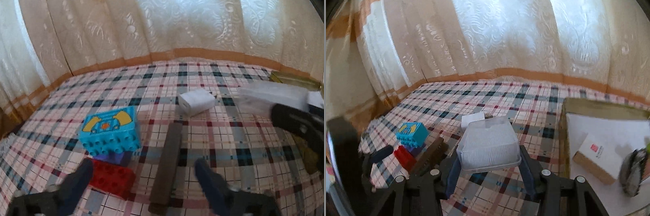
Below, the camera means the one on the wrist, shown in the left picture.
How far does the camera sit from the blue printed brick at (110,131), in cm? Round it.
~13 centimeters

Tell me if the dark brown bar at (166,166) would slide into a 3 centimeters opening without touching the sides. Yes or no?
yes

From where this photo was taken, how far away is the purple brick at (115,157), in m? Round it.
~0.15 meters

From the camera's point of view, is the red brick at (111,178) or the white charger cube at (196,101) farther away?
the white charger cube

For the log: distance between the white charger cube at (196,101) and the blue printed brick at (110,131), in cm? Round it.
~13 centimeters

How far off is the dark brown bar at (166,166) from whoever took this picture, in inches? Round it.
~5 inches

